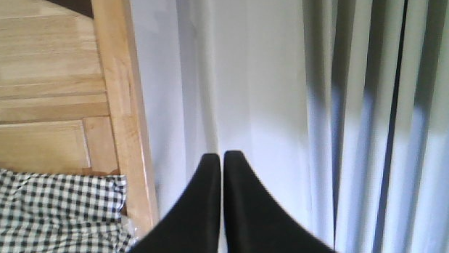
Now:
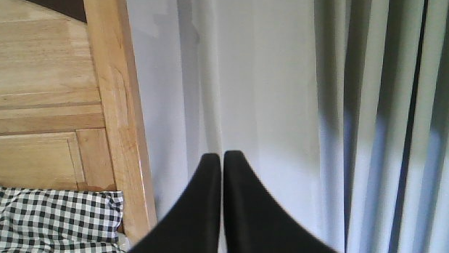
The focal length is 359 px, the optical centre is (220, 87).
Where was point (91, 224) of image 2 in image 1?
[96, 205]
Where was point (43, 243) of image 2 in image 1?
[52, 223]
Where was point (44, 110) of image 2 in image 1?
[53, 100]
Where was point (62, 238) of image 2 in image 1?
[70, 217]
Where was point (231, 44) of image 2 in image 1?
[226, 39]
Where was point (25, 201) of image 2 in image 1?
[35, 184]
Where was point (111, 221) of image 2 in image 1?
[115, 203]
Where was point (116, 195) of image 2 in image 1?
[119, 179]
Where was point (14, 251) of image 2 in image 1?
[25, 229]
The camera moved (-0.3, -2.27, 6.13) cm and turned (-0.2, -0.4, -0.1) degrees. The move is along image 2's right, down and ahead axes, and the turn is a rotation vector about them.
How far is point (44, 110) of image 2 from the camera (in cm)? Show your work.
In image 1: (53, 100)
Lens distortion: small
Without the rotation = (53, 100) rotated by (0.2, 0.4, 0.1) degrees = (56, 98)
Parallax in x = 56 - 44 = 12 px
Pixels from centre = 56 - 220 = -164 px
Depth = (focal length · move right - pixels from centre · move ahead) / parallax = (359 · (-0.3) - (-164) · 6.13) / 12 = (-107.7 - (-1005.32)) / 12 = 897.62 / 12 = 74.8 cm
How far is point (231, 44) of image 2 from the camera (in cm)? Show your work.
In image 1: (226, 39)
Lens distortion: small
Without the rotation = (226, 39) rotated by (0.2, 0.4, 0.1) degrees = (229, 38)
Parallax in y = 38 - 44 = -6 px, too small to triangulate
Depth ≈ 77.9 cm
